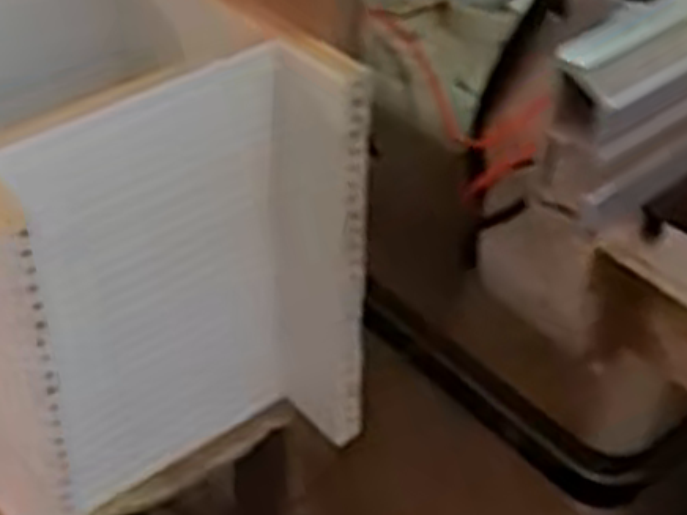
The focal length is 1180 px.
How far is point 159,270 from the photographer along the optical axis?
0.898 metres

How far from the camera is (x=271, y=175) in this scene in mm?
863

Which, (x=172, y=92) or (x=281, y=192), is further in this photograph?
(x=281, y=192)

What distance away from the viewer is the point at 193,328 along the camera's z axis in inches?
37.65

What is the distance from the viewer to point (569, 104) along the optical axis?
19.44 inches

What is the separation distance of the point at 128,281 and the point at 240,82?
0.182 metres

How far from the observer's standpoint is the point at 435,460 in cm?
152.9

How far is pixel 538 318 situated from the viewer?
981 millimetres

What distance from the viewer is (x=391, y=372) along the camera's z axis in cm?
145.9

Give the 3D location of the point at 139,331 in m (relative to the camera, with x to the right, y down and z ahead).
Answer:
(-0.158, 0.057, 0.917)

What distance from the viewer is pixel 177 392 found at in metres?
0.967

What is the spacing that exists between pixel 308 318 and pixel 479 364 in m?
0.259

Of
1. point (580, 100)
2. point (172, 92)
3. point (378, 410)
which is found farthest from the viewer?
point (378, 410)

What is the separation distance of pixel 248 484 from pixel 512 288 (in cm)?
71.6

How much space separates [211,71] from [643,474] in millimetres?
631

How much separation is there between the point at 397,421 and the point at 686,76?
3.410 feet

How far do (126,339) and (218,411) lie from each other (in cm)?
15.8

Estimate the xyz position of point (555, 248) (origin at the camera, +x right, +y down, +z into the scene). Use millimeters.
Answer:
(153, -8, 877)

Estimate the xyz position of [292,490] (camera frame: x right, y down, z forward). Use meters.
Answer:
(-0.070, 0.305, 1.597)

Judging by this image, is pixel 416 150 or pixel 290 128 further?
pixel 416 150

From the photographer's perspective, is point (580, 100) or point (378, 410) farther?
point (378, 410)

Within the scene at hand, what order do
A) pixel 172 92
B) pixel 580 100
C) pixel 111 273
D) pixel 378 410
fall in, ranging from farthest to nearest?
1. pixel 378 410
2. pixel 111 273
3. pixel 172 92
4. pixel 580 100

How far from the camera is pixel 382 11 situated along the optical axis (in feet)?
4.097
